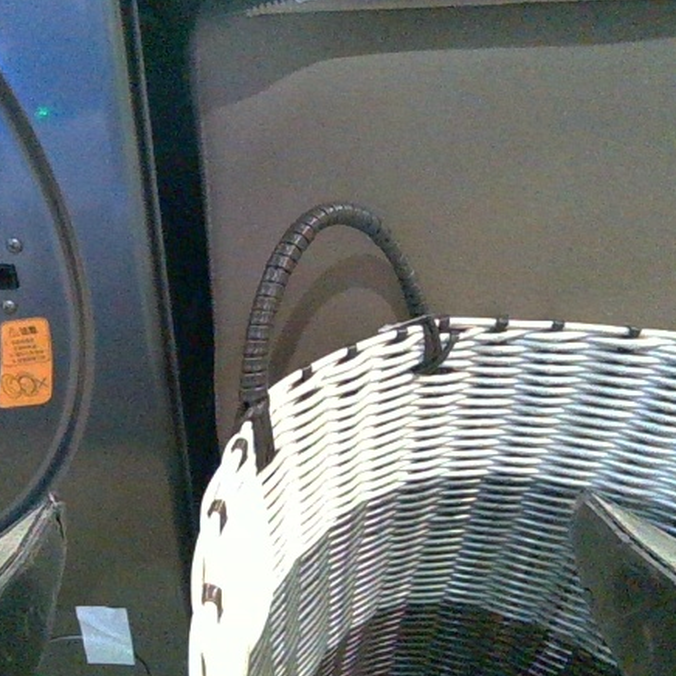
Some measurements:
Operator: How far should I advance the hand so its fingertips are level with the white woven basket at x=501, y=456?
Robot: Looks like 9.8in.
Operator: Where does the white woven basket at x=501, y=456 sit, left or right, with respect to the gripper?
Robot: Hmm, right.
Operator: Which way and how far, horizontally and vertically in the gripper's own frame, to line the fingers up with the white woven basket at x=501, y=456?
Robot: Shift 6.2in to the right and 7.2in down.
